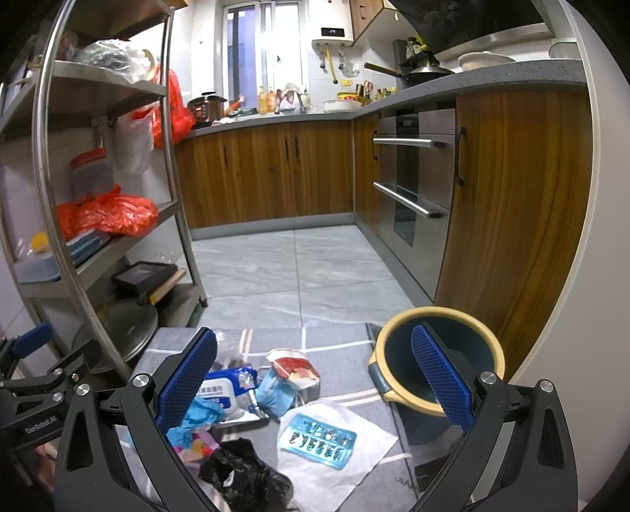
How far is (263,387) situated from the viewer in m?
0.343

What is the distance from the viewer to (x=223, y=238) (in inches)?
65.43

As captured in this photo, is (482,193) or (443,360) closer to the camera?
(443,360)

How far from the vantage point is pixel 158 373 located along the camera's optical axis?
0.223 feet

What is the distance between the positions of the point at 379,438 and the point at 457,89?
713 mm

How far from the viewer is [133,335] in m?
0.468

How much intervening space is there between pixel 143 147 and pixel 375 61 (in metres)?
1.826

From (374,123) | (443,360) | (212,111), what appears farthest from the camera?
(212,111)

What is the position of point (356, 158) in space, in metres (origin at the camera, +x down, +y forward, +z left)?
(-0.647, 1.444, -0.261)

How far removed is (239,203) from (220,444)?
5.045 feet

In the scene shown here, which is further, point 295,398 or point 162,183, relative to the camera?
point 162,183

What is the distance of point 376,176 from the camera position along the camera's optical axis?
1140 mm

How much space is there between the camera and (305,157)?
1.471 m

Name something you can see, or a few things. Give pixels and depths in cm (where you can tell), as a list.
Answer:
- bin [400, 354]
- blue blister pack [317, 439]: 27.1 cm

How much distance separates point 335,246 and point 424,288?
0.724 metres

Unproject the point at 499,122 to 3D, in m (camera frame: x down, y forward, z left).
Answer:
(-0.280, 0.324, -0.373)

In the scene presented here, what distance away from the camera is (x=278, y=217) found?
1.645 metres

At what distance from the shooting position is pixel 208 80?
4.727 ft
